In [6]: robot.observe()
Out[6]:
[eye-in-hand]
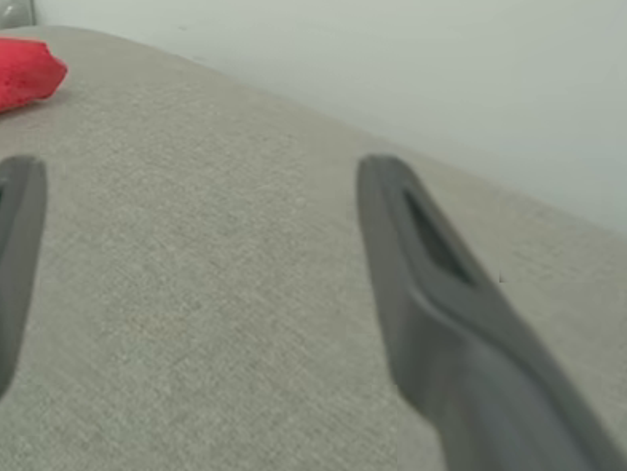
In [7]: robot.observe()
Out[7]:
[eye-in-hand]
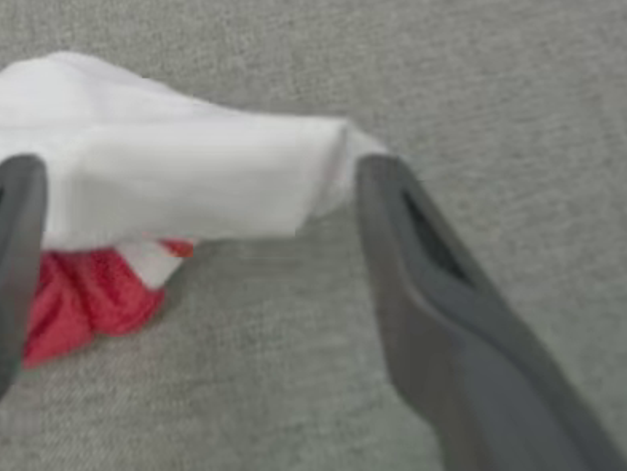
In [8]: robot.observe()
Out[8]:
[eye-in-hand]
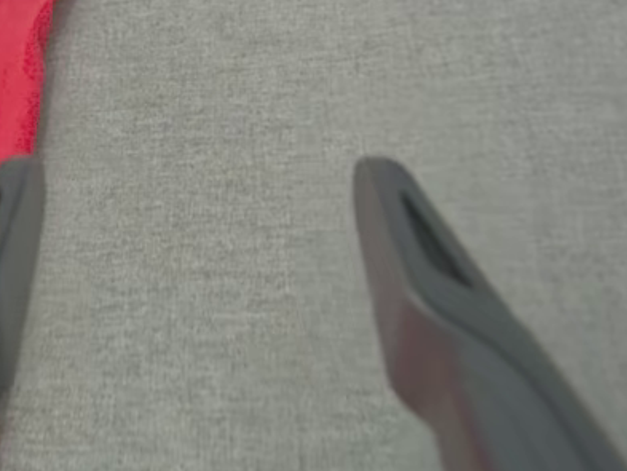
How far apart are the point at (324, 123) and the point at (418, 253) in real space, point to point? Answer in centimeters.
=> 15.1 cm
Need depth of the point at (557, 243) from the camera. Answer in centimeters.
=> 22.1 cm
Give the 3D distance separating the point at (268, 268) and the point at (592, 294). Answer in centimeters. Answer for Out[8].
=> 8.3 cm
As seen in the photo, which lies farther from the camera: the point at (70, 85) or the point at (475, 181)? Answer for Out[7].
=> The point at (475, 181)
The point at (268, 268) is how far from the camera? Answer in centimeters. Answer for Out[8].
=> 22.1 cm
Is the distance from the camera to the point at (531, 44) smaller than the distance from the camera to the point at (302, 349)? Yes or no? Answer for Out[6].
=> No
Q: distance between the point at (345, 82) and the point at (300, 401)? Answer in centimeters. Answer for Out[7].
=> 7.0 cm
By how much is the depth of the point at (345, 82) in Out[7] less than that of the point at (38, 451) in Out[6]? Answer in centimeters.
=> 10.1 cm
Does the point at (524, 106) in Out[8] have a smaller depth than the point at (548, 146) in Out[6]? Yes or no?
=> Yes
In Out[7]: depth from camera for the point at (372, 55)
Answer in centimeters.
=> 17.8 cm
